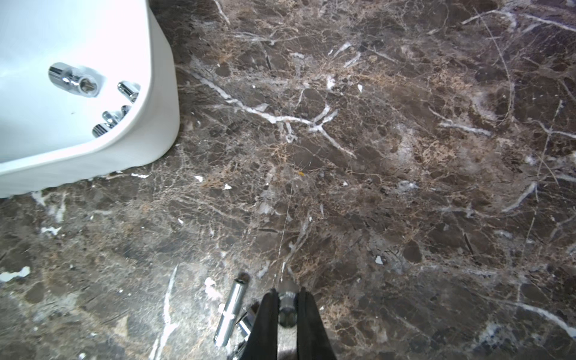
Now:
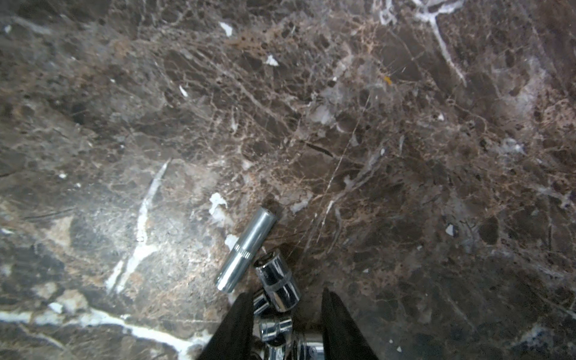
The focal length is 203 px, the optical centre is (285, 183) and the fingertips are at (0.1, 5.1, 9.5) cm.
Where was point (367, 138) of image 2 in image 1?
[297, 213]
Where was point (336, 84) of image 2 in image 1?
[269, 187]
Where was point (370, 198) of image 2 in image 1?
[310, 253]
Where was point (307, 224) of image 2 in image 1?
[271, 283]
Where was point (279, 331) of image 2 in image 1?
out of view
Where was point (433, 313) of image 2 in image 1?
[387, 332]
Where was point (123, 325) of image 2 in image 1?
out of view
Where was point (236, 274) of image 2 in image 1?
[227, 332]
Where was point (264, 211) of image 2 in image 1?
[236, 283]
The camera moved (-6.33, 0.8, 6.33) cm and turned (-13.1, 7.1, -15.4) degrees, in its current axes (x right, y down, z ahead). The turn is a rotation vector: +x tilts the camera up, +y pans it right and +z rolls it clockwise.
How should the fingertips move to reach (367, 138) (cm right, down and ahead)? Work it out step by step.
Match in image 1: (297, 213)
Lens distortion: small
With the camera's turn undone = (297, 213) rotated by (13.1, -7.1, 15.4) degrees = (270, 166)
Parallax in x = 270 - 367 = -97 px
Pixels from centre = 270 - 285 = -15 px
Depth = (focal length × move right - pixels from centre × move ahead) / parallax = (203 × (-6.33) - (-15) × 6.33) / (-97) = (-1284.99 - (-94.95)) / (-97) = -1190.04 / (-97) = 12.3 cm
Right of the camera ≈ 4.9 cm
Down from the camera ≈ -2.5 cm
Offset = (right, down, depth) - fingertips = (4.9, -2.5, 12.3) - (0.1, 5.1, 9.5) = (4.8, -7.6, 2.8) cm
Would closing now pinch that exact spot? no
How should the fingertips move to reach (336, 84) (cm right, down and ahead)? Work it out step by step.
Match in image 1: (269, 187)
Lens distortion: small
With the camera's turn undone = (269, 187) rotated by (13.1, -7.1, 15.4) degrees = (249, 132)
Parallax in x = 249 - 336 = -87 px
Pixels from centre = 249 - 285 = -36 px
Depth = (focal length × move right - pixels from centre × move ahead) / parallax = (203 × (-6.33) - (-36) × 6.33) / (-87) = (-1284.99 - (-227.88)) / (-87) = -1057.11 / (-87) = 12.2 cm
Right of the camera ≈ 3.1 cm
Down from the camera ≈ -5.5 cm
Offset = (right, down, depth) - fingertips = (3.1, -5.5, 12.2) - (0.1, 5.1, 9.5) = (3.0, -10.6, 2.7) cm
Would closing now pinch that exact spot? no
